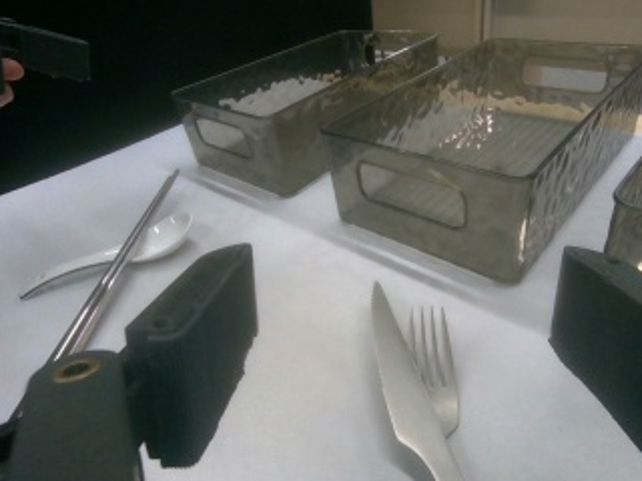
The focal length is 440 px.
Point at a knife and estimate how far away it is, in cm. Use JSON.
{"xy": [416, 425], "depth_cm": 18.8}
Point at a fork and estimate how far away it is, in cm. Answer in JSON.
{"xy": [434, 359], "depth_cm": 23.1}
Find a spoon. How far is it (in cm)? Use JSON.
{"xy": [165, 235], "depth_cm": 34.7}
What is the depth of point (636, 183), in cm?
22.4
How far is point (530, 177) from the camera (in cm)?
22.2
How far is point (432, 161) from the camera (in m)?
0.25
